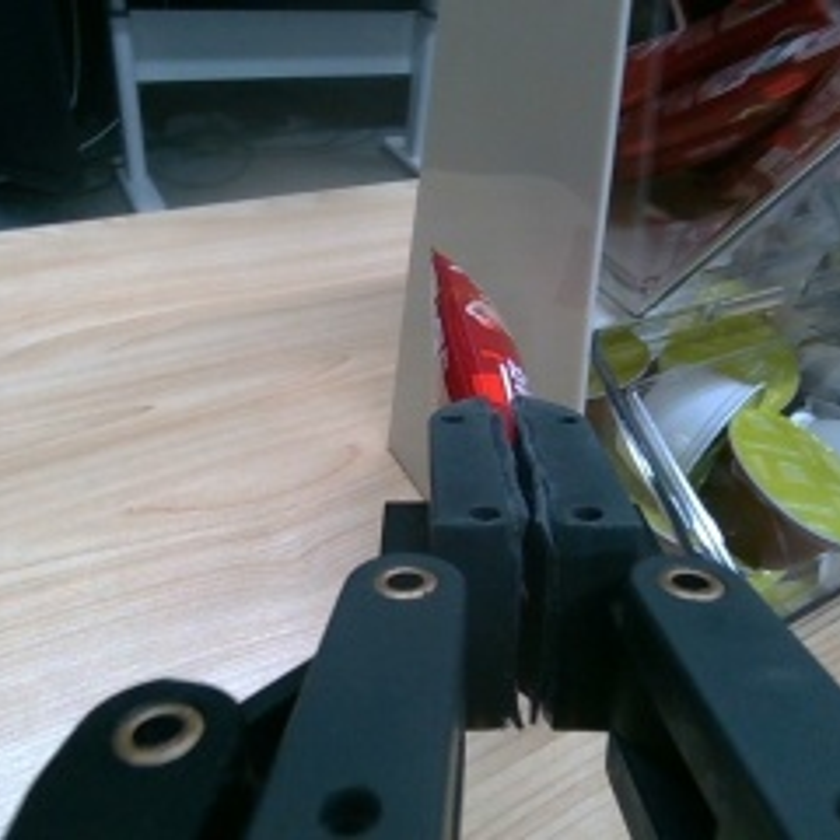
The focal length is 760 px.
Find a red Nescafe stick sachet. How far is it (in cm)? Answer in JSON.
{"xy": [474, 351], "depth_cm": 14.8}
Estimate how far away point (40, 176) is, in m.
1.540
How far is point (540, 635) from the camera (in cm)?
7.9
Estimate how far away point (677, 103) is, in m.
0.184
